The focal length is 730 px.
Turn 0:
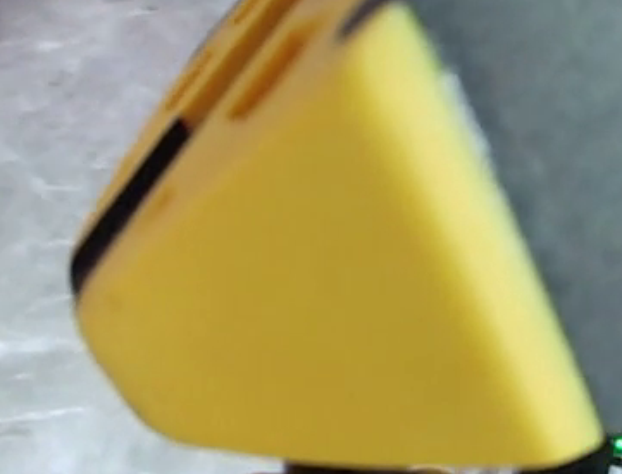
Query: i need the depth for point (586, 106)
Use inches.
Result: 1.7 inches.
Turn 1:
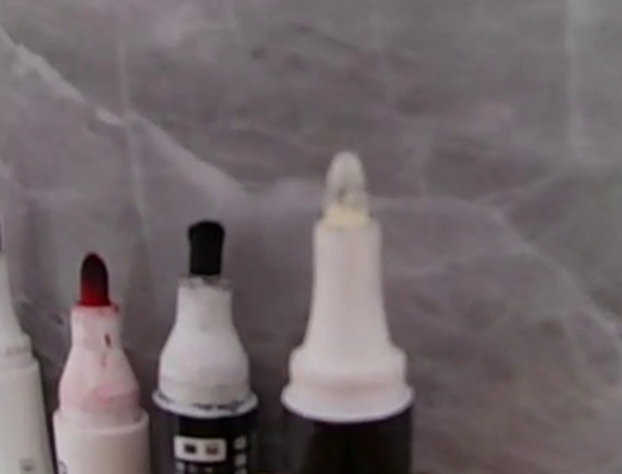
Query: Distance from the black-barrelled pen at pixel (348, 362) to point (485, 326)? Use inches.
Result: 1.2 inches.
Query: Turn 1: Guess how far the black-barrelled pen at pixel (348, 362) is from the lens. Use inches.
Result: 2.9 inches.
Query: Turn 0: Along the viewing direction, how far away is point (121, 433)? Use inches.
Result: 11.1 inches.
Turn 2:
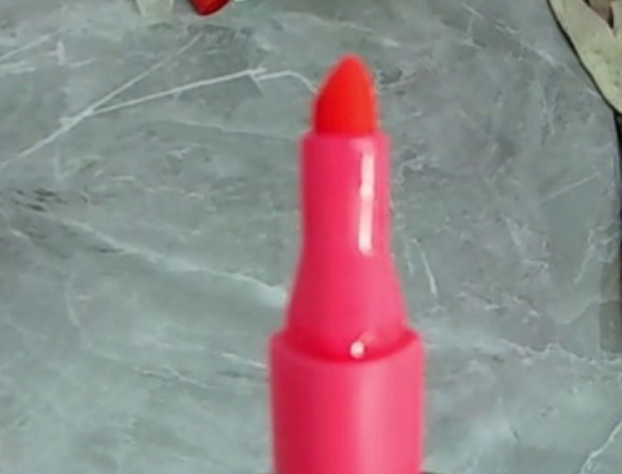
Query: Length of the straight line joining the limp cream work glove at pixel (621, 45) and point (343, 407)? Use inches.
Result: 17.9 inches.
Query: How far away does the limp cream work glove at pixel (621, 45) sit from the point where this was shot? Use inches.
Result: 17.4 inches.
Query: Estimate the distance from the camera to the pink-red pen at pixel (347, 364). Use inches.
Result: 2.4 inches.
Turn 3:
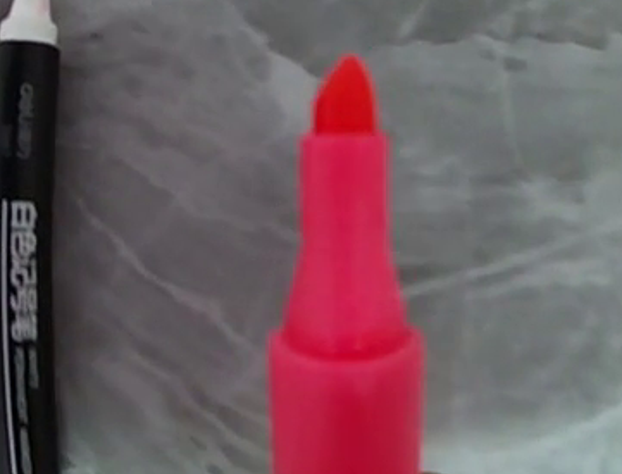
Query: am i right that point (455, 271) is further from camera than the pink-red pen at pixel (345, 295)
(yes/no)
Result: Yes.
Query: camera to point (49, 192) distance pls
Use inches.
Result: 5.4 inches.
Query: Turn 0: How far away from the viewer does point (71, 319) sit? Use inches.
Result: 11.4 inches.
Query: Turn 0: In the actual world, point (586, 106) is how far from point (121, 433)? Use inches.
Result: 10.7 inches.
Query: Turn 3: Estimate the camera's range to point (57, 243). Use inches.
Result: 5.7 inches.
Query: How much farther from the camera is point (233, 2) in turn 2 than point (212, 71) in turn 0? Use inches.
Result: 9.6 inches.
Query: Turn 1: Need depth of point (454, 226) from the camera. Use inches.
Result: 3.9 inches.
